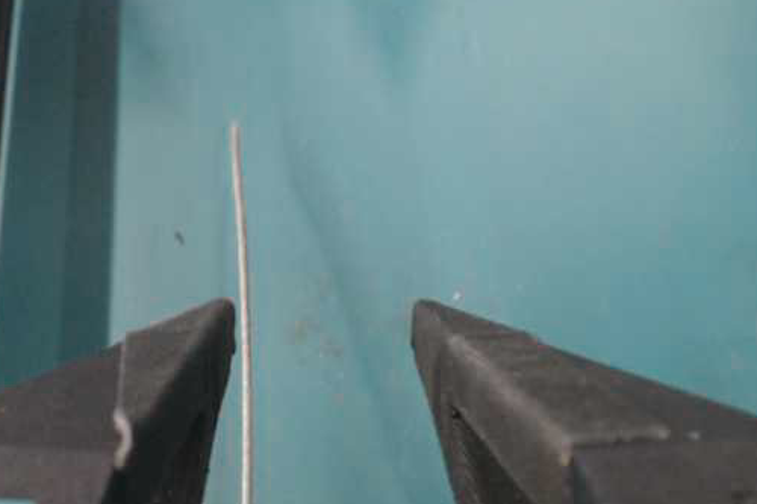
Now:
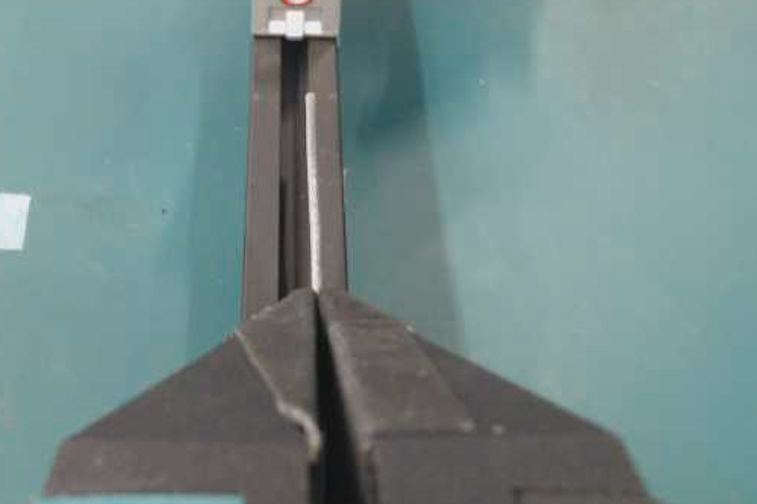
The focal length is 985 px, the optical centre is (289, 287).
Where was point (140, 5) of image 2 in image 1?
out of view
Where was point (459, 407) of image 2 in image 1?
on the gripper
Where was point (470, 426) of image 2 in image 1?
on the gripper
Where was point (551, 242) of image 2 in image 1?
[204, 75]
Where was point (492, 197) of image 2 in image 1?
[163, 39]
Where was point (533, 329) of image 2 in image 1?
[176, 152]
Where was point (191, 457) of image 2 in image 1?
on the gripper
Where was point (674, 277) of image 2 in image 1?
[297, 96]
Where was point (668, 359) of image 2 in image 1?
[276, 167]
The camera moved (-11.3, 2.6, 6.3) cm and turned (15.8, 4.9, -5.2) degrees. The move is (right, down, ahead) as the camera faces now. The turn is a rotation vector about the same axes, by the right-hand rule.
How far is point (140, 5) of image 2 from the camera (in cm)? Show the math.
Match in image 1: out of view, so can't triangulate
Depth ≈ 28.8 cm
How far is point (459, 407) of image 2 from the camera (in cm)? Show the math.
Match in image 1: it moves with the camera, so can't triangulate
Depth ≈ 9.2 cm
